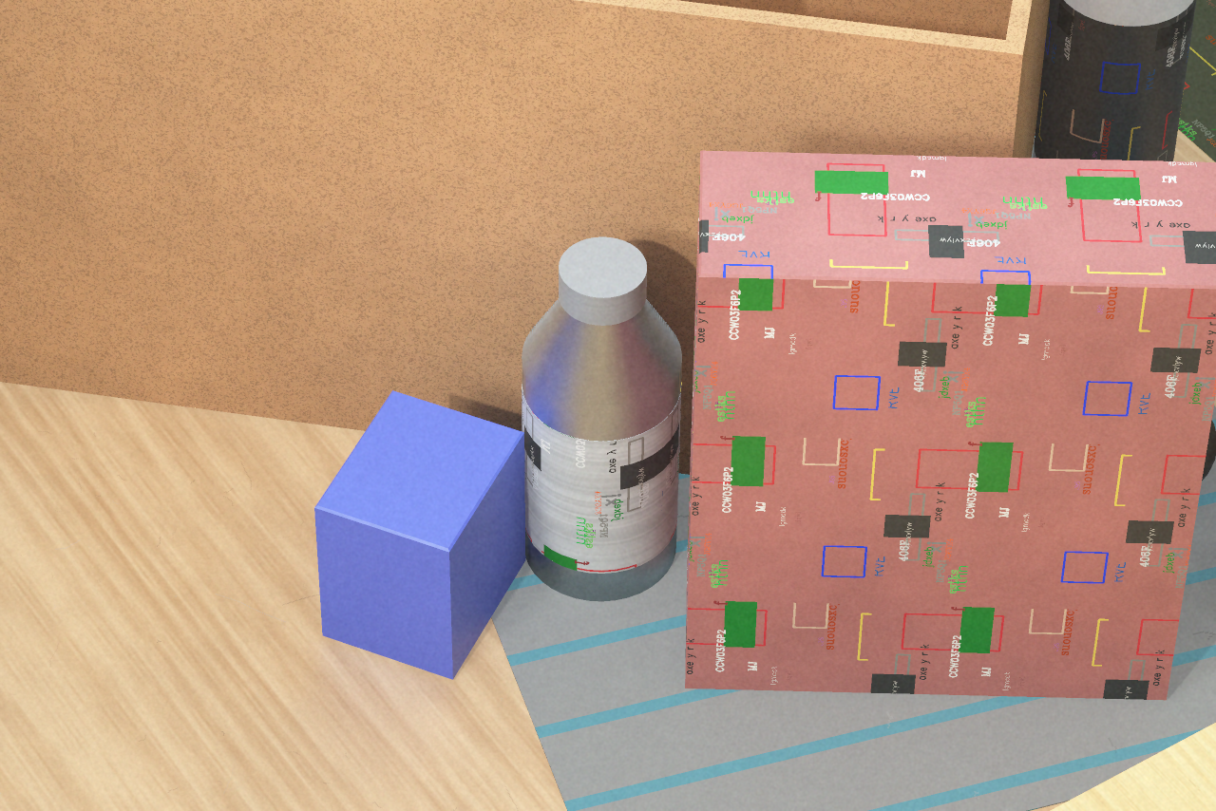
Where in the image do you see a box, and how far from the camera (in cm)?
(946, 422), 134.3 cm

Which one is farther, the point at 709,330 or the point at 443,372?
the point at 443,372

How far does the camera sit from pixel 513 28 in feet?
4.516

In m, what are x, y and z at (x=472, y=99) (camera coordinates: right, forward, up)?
(-0.046, 1.402, 0.105)

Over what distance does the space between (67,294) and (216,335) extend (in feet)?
0.184

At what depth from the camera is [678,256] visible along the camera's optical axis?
1437mm

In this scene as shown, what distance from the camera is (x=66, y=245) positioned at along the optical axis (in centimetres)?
148.8

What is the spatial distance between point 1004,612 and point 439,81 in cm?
26.5

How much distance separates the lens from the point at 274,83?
4.637 ft

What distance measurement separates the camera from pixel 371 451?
142.7 centimetres

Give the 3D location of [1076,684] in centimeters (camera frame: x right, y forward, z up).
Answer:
(16.4, 143.4, -9.7)

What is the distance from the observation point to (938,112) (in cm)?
136.9

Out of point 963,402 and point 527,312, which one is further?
point 527,312

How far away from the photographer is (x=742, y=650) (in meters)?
1.426

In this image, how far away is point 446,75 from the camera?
1.397 m

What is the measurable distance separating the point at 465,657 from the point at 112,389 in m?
0.187

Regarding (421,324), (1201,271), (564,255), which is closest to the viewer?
(1201,271)

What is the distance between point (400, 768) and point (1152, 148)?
1.311 feet
